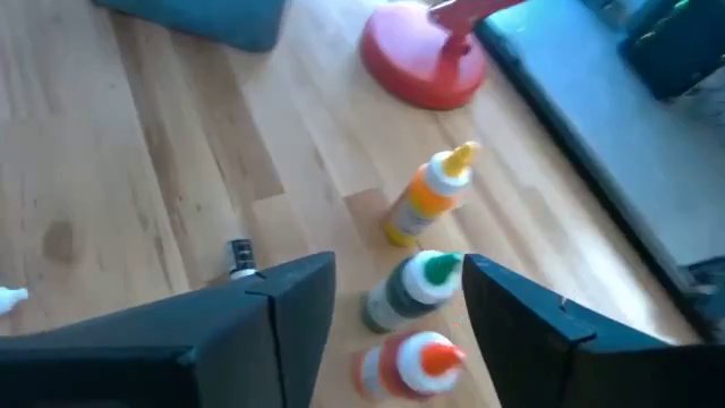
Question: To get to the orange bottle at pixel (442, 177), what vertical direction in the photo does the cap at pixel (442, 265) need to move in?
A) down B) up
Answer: B

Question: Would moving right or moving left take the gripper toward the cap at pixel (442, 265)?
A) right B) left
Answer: A

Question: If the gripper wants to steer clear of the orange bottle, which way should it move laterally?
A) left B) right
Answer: A

